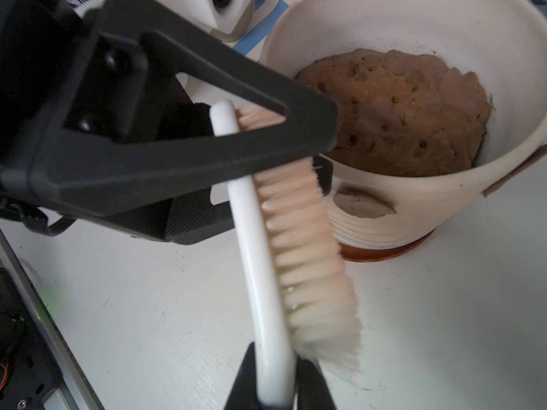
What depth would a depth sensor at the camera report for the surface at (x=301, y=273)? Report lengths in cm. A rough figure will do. The depth is 7 cm.
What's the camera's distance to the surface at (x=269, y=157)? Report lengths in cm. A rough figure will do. 8 cm from the camera.
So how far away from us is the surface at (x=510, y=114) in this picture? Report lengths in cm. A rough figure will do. Approximately 20 cm.
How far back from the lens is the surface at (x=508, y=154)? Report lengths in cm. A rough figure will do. I'd say 14 cm.
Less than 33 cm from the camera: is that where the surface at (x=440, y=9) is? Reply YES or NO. YES
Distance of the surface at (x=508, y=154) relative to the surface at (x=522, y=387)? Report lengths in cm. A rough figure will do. About 23 cm.
